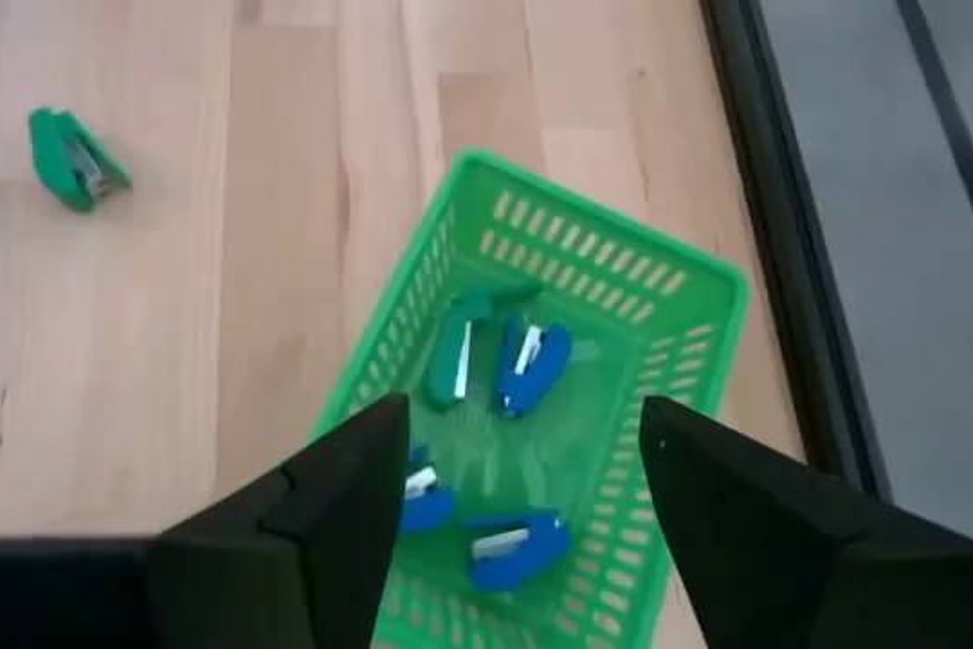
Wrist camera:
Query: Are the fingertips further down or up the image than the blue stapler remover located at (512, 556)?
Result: up
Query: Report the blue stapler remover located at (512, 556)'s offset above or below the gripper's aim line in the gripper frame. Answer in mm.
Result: 92mm down
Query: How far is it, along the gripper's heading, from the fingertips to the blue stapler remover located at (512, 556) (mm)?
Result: roughly 66mm
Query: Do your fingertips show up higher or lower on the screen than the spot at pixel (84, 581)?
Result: higher
